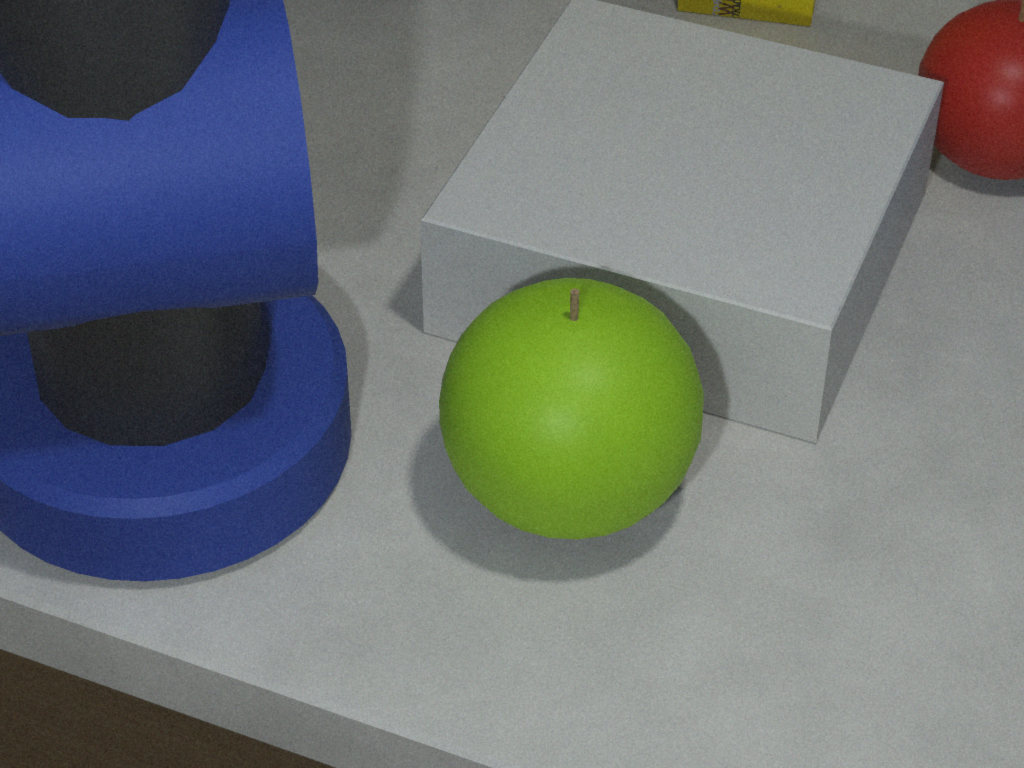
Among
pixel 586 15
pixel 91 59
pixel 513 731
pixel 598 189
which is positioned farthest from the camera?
pixel 586 15

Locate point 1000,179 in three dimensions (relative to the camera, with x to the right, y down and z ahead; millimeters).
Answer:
(171, -72, 791)

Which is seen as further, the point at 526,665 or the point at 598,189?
the point at 598,189

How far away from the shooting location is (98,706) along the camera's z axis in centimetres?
171.0

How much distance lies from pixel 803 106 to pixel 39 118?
27.8cm

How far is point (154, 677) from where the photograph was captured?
0.66 metres

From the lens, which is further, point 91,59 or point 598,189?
point 598,189

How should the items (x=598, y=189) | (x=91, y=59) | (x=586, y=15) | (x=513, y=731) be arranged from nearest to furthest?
(x=91, y=59) → (x=513, y=731) → (x=598, y=189) → (x=586, y=15)

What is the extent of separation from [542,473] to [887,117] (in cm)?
19.7

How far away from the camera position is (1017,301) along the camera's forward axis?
754 millimetres

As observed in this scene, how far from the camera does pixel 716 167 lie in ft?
2.38

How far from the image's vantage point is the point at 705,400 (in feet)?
2.33

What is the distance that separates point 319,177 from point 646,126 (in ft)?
0.42

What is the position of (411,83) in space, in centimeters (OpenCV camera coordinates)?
(-3.7, -11.2, 83.9)

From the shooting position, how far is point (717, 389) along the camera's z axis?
27.78 inches

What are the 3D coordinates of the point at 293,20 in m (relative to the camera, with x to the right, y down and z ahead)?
(-0.084, -0.140, 0.868)

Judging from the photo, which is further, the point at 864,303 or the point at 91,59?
the point at 864,303

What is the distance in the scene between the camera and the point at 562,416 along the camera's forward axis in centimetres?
62.7

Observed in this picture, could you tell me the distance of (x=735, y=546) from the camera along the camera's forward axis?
2.212 ft

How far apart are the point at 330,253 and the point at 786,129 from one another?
160mm

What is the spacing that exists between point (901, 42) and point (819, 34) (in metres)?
0.03

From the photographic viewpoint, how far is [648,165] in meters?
0.73

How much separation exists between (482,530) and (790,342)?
0.11 meters
